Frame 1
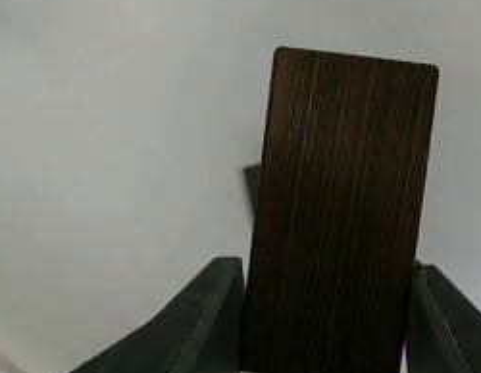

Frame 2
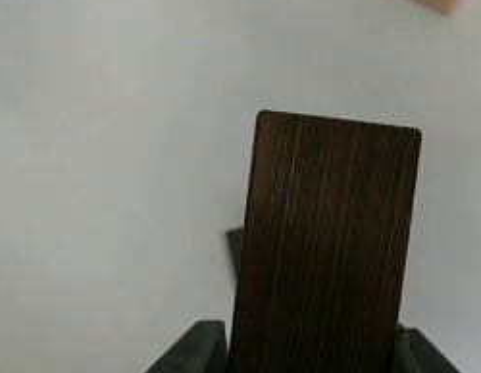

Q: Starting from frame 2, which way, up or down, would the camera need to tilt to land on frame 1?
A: down
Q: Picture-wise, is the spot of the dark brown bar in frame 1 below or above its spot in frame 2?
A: above
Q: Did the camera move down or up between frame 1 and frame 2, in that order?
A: up
